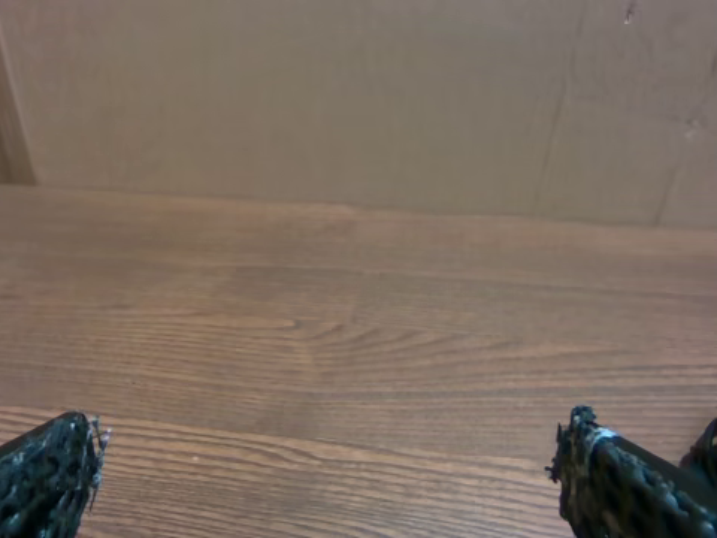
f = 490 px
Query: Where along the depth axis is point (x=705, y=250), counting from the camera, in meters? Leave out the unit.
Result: 0.555
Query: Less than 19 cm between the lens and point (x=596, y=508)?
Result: Yes.
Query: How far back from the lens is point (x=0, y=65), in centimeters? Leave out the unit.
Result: 57.9
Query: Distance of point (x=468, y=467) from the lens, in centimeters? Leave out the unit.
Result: 29.0
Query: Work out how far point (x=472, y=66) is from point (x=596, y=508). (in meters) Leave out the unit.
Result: 0.530
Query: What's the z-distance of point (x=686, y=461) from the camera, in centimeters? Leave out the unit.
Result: 29.7
